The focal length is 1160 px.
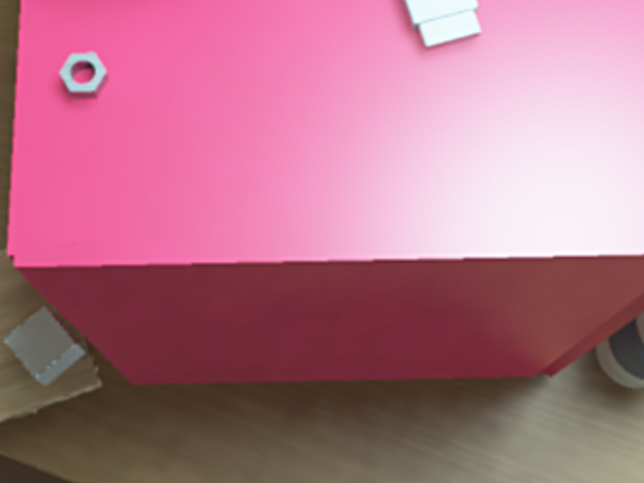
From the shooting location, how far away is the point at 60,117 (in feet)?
1.799

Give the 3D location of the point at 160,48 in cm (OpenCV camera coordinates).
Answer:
(-7.8, -9.3, 55.8)

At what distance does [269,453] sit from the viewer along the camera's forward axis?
0.893m

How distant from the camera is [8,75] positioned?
3.179 feet

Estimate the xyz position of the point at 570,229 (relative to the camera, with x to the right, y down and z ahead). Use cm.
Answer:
(11.4, -0.6, 53.8)

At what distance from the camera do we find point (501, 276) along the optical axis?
57.4 centimetres

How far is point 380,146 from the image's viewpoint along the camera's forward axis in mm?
547

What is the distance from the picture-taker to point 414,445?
89.6 centimetres

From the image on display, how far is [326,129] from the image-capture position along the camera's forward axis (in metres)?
0.549

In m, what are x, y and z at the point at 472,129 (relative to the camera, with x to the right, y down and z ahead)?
(0.071, -0.053, 0.550)

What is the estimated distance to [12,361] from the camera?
79.1cm

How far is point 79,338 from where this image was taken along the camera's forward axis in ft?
2.610
